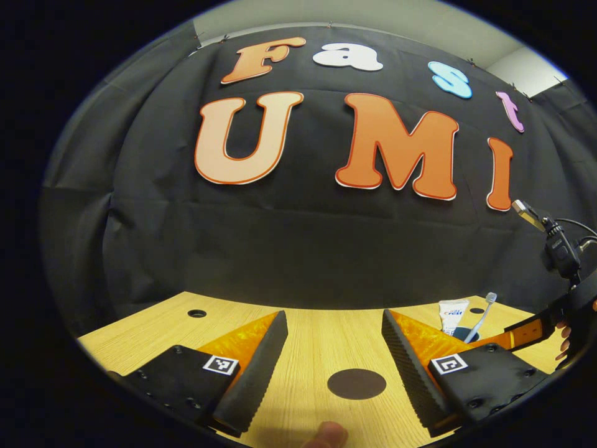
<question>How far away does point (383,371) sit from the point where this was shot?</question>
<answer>about 25.6 centimeters</answer>
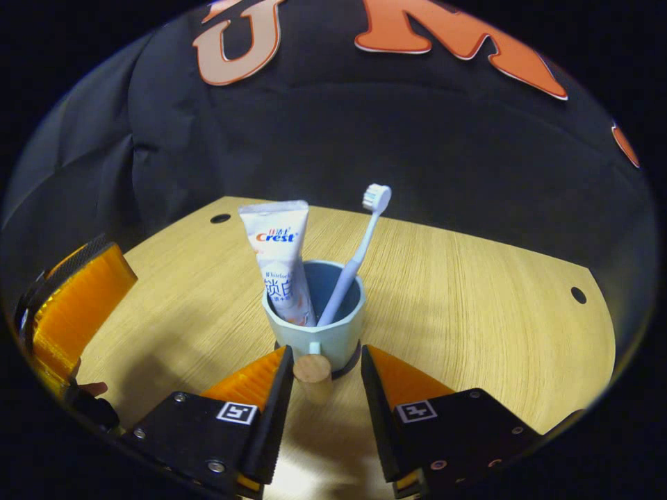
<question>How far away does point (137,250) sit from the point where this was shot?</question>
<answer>about 36.3 centimeters</answer>
